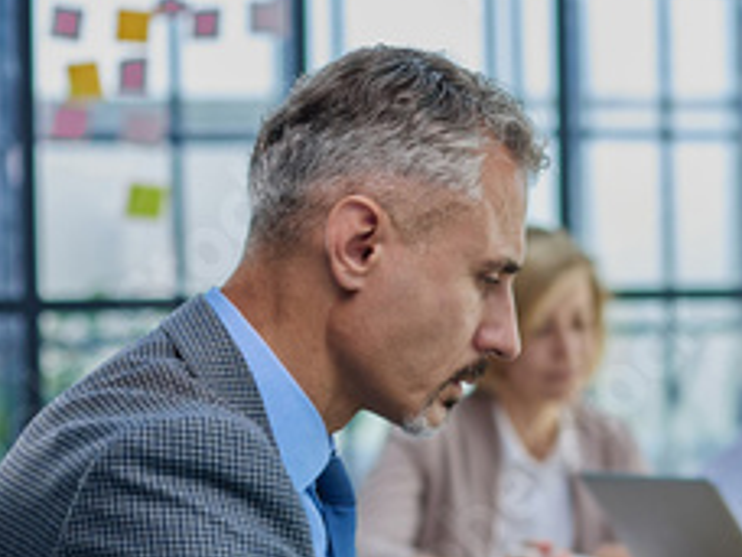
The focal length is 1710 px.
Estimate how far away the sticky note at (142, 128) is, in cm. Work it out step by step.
Edge pixels: (122, 126), (167, 126)
True size ≈ 9.6 cm
Size in the image = 167 − 122 = 45 px
Distance = focal length × true size ÷ size in the image = 1710 × 9.6 ÷ 45 = 364.8 cm
